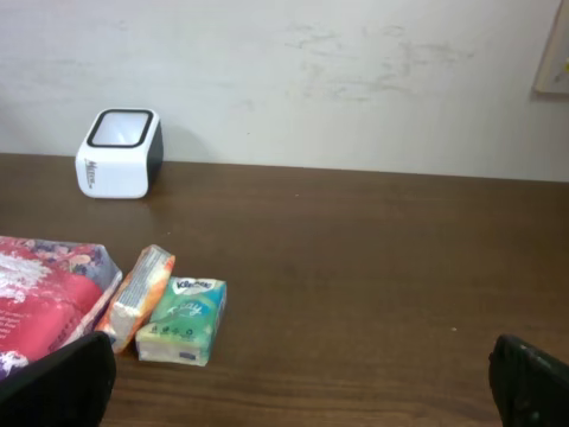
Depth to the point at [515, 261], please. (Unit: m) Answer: around 0.418 m
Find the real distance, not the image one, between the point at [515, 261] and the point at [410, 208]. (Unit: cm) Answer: around 14.6 cm
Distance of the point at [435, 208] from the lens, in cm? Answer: around 52.2 cm
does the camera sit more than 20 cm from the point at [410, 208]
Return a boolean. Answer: true
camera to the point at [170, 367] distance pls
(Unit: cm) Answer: around 29.1 cm
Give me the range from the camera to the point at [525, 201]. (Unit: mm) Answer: around 553 mm
